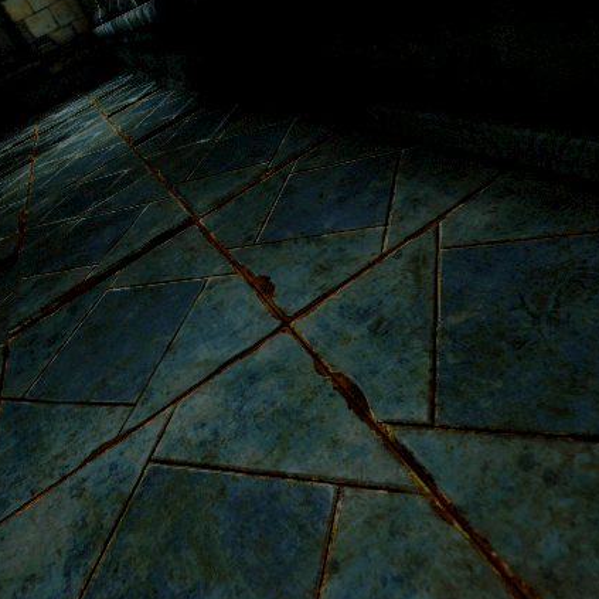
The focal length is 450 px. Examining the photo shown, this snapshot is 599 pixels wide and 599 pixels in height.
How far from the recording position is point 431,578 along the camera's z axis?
81cm

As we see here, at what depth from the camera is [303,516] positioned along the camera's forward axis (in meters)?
0.95

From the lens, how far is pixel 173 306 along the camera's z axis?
164 centimetres

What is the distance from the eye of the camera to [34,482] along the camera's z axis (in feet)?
4.16

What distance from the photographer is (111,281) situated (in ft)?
6.45

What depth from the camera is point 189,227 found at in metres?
2.07

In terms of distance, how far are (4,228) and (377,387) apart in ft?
10.4

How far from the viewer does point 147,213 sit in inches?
90.1

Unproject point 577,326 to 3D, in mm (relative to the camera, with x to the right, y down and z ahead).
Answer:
(584, 49, 1026)

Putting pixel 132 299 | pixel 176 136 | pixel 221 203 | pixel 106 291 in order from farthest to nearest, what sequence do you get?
pixel 176 136 → pixel 221 203 → pixel 106 291 → pixel 132 299

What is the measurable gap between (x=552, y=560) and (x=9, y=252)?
2990 millimetres

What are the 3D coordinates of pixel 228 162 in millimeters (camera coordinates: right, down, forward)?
(-398, -768, 2411)

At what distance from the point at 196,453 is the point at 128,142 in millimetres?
3391

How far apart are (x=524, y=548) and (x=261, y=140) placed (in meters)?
2.18

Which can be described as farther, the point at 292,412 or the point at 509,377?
the point at 292,412

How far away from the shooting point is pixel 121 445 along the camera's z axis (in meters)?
1.25

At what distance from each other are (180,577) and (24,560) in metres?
0.45

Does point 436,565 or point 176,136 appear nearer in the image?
point 436,565

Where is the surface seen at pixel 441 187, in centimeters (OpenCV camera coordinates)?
(48, -39, 156)

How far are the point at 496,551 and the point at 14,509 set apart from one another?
1165 mm

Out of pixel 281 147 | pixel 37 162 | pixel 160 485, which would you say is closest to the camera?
pixel 160 485

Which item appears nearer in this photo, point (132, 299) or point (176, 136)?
point (132, 299)

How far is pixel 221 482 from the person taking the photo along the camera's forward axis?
1.06m
